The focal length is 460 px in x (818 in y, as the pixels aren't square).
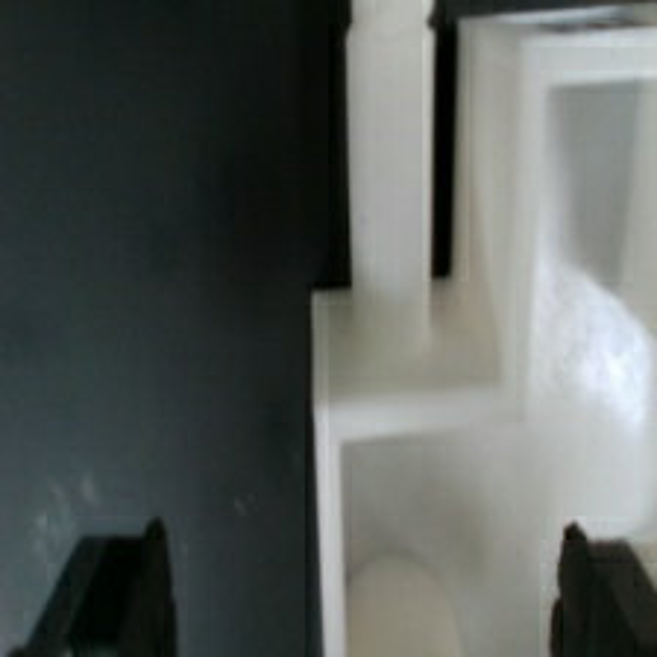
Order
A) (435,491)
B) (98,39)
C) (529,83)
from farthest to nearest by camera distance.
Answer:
(435,491) → (98,39) → (529,83)

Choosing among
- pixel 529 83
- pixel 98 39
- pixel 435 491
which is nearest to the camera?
pixel 529 83

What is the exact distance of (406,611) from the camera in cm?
11.4

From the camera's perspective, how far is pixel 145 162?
0.312 ft

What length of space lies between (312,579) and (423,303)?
0.185 ft

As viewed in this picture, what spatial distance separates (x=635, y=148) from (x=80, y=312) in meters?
0.12

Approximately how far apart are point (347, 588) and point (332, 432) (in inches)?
1.84

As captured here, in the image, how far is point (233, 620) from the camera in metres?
0.12

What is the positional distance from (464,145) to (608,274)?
38 mm

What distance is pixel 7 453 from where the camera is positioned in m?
0.11

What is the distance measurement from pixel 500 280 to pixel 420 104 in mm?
21

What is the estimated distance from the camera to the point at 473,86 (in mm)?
88

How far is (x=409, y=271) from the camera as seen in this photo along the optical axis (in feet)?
0.27

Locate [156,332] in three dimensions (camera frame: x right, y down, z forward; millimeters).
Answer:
(-39, 1, 103)

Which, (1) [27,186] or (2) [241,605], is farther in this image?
(2) [241,605]

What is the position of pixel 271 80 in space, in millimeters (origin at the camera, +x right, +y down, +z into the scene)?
(-12, -27, 93)

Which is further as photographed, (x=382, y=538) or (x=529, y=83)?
(x=382, y=538)

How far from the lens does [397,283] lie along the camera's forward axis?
0.273 feet

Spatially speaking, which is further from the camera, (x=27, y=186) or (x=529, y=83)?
(x=27, y=186)

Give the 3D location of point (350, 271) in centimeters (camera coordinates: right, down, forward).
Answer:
(0.4, -0.6, 10.2)

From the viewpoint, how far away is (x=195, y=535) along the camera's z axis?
11.5 cm

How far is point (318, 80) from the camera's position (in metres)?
0.09
